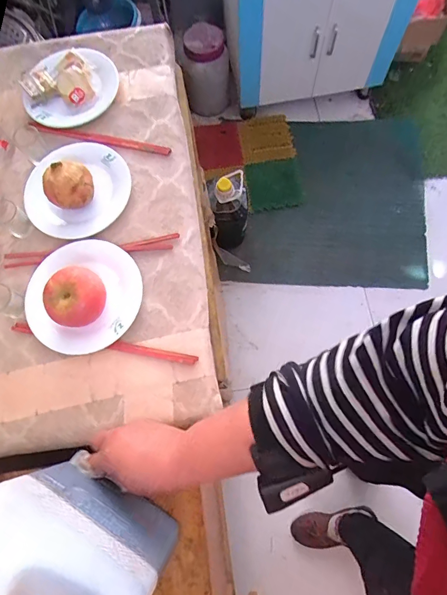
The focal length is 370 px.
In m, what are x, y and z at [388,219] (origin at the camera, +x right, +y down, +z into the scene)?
(0.680, -0.320, 1.514)

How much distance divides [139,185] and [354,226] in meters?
1.19

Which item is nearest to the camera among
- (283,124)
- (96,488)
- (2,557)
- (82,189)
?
(2,557)

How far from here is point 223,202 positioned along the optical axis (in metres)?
1.15

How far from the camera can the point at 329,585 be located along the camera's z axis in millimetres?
1128

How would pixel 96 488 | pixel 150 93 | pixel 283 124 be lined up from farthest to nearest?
pixel 283 124 > pixel 150 93 > pixel 96 488

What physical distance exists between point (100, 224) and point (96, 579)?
398mm

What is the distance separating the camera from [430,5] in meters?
1.33

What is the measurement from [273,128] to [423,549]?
1.60 metres

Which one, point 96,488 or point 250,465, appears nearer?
point 250,465

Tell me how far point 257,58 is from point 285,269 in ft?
2.60

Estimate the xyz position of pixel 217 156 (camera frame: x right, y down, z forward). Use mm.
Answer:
(-25, -642, 1669)

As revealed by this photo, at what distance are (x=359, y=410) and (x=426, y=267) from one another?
1371 mm

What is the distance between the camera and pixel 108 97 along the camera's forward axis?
0.57m

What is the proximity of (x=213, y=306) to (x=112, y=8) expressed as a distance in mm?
1399

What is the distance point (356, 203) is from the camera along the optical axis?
154.9 cm

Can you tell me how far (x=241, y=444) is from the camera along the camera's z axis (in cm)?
32.6

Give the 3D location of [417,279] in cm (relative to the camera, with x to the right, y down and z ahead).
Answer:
(75.8, -7.1, 143.6)

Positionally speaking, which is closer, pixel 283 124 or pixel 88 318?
pixel 88 318

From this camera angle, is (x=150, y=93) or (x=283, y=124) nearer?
(x=150, y=93)

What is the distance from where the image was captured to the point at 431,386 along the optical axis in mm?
249

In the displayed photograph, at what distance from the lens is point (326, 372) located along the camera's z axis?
0.30 meters

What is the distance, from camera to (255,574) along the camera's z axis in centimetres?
115.3
